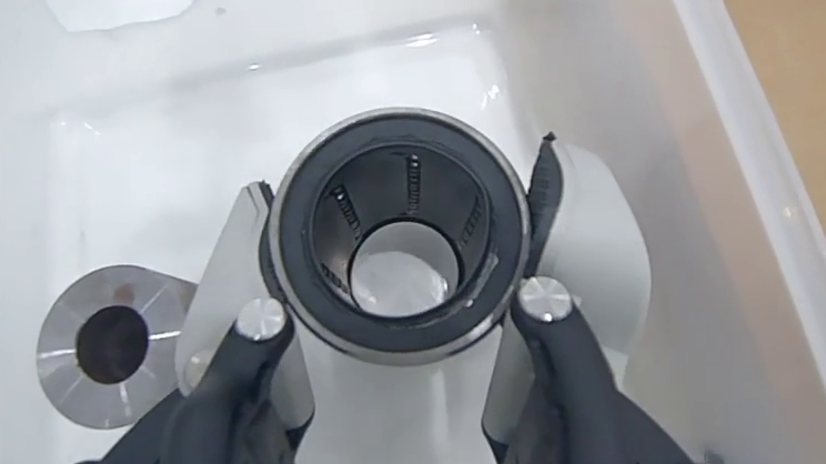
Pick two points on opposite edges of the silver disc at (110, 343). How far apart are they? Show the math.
Real size ≈ 3.8 cm
Edges: (94, 427), (126, 265)
Size in the image = √((126 − 94)² + (427 − 265)²) = 165 px
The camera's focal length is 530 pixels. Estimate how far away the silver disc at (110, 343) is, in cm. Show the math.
Distance = focal length × real size ÷ size in the image = 530 × 3.8 ÷ 165 = 12.2 cm
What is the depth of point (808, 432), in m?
0.08
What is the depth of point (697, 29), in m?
0.09
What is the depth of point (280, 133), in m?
0.19
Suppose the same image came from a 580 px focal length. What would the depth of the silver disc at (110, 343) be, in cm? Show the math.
Distance = focal length × real size ÷ size in the image = 580 × 3.8 ÷ 165 = 13.4 cm
